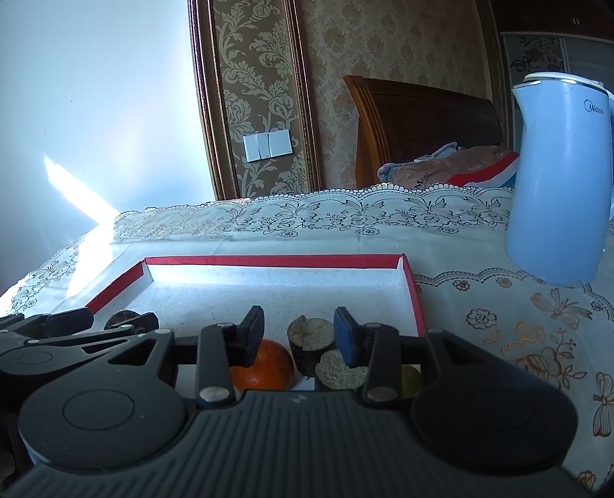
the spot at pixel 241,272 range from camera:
31.0 centimeters
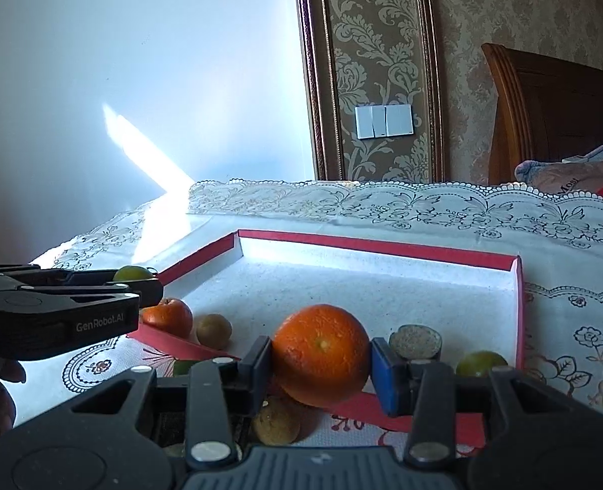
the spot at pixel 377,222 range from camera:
50.6 centimeters
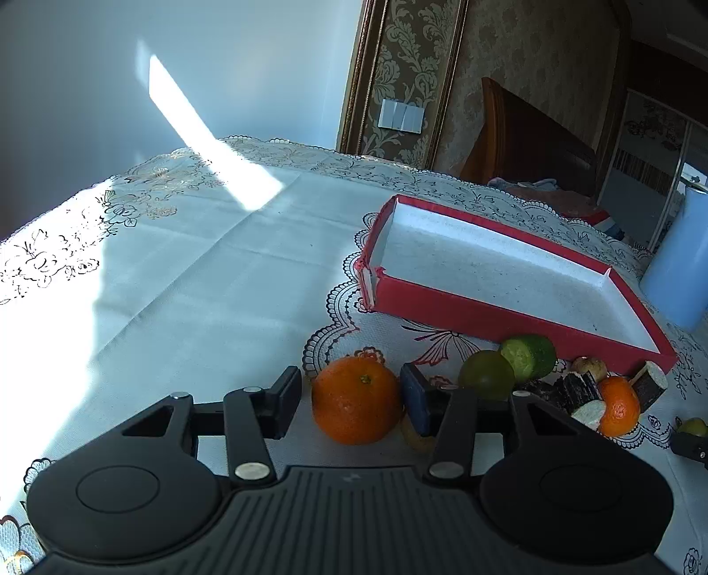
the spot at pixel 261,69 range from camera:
68.7 centimeters
